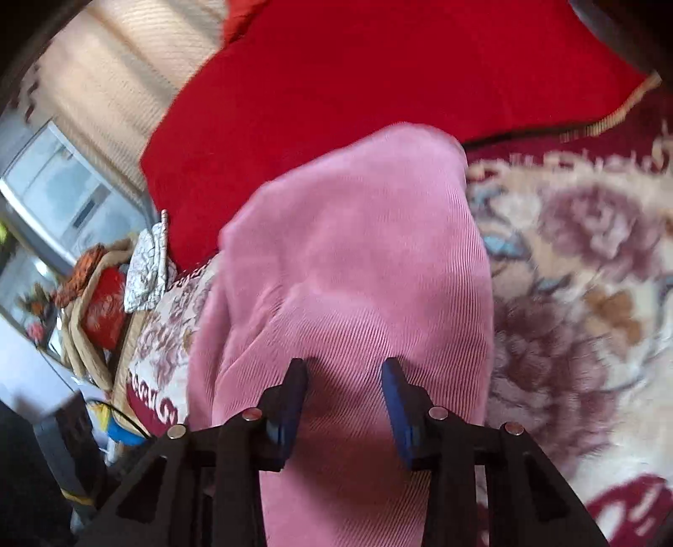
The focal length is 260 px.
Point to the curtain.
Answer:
(104, 84)

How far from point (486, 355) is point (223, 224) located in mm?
656

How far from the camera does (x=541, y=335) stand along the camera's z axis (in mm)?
117

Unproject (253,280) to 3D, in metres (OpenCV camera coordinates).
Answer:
(-0.058, -0.009, 0.164)

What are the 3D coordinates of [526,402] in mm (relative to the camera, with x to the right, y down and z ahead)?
(100, 59, 103)

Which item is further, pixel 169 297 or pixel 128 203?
pixel 128 203

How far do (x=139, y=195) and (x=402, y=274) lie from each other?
1.460 m

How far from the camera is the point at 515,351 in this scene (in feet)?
0.405

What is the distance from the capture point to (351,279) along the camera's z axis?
14.0 cm

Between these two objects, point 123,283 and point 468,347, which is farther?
point 123,283

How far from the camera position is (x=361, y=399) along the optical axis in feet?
0.341

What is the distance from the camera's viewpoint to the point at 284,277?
158 millimetres

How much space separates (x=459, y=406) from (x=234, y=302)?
147mm

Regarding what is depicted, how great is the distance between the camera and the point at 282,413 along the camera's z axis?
3.02 inches

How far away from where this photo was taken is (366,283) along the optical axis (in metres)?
0.136

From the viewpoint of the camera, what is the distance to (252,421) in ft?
0.229

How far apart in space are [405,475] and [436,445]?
1.17 inches

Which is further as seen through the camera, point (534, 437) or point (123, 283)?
point (123, 283)
